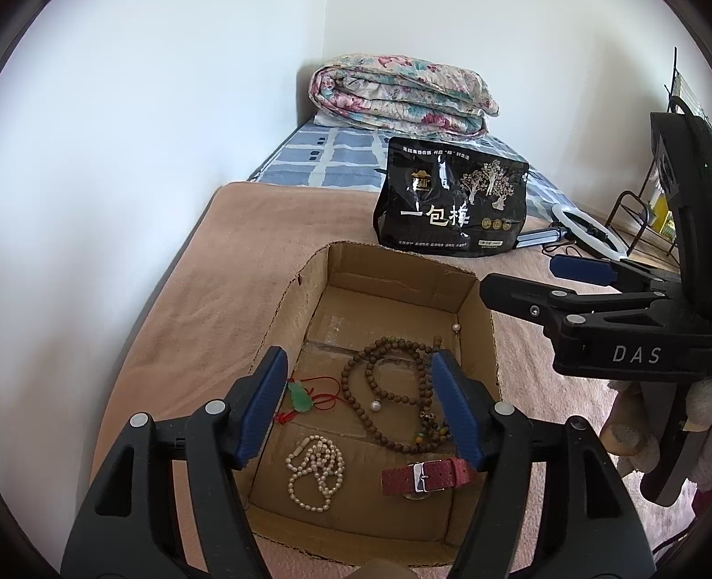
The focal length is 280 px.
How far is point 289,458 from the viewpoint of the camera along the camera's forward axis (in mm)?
179

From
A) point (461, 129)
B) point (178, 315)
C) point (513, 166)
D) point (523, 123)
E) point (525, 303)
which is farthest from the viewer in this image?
point (523, 123)

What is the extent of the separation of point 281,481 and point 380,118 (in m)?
1.088

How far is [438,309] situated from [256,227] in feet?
0.925

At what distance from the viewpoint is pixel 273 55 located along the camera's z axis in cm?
51.7

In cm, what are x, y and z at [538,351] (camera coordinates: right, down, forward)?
(21.9, 7.6, 27.7)

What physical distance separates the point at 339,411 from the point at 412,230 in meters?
0.247

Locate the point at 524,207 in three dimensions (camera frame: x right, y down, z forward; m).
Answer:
(0.268, -0.127, 0.368)

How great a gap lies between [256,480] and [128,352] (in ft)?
0.710

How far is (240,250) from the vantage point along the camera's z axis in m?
0.350

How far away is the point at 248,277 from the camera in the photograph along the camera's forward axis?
318 millimetres

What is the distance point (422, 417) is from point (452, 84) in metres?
1.056

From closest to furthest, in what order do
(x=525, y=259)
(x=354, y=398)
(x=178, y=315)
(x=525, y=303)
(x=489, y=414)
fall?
(x=489, y=414)
(x=525, y=303)
(x=354, y=398)
(x=178, y=315)
(x=525, y=259)

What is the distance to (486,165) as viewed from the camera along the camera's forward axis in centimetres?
33.1

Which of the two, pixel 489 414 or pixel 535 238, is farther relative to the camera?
pixel 535 238

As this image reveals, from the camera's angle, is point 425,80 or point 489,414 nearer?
point 489,414

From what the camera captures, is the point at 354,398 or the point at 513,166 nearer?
the point at 354,398

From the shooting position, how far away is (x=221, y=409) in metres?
0.074

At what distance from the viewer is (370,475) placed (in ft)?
0.587

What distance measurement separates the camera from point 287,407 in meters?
0.213

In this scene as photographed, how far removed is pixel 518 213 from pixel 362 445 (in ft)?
1.271

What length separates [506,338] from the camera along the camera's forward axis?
28.9cm

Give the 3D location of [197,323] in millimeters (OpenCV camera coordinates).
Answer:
(-170, 38, 263)
